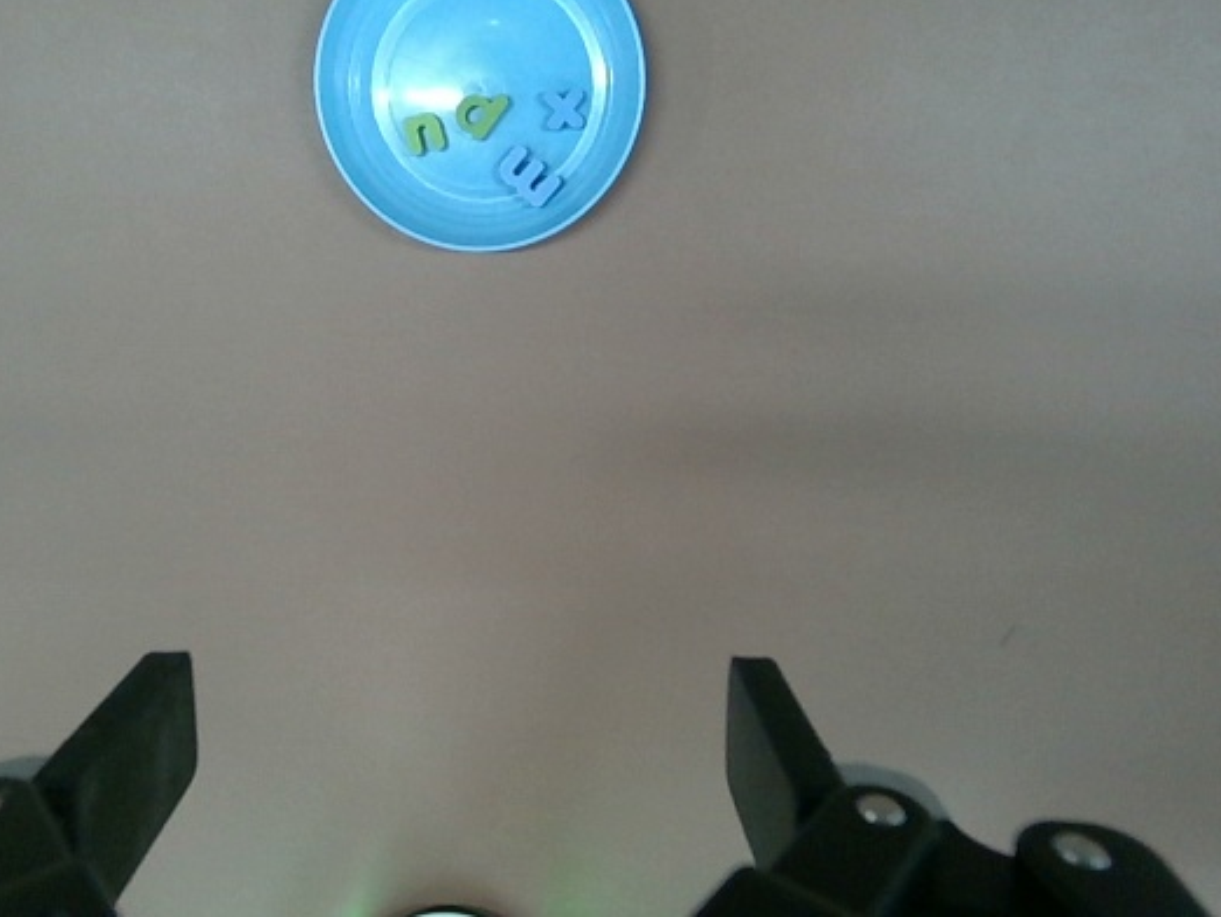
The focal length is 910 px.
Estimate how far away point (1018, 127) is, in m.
0.559
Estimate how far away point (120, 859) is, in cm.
12.1
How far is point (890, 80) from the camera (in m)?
0.556
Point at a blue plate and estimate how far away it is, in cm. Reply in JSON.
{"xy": [480, 57], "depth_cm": 56.1}
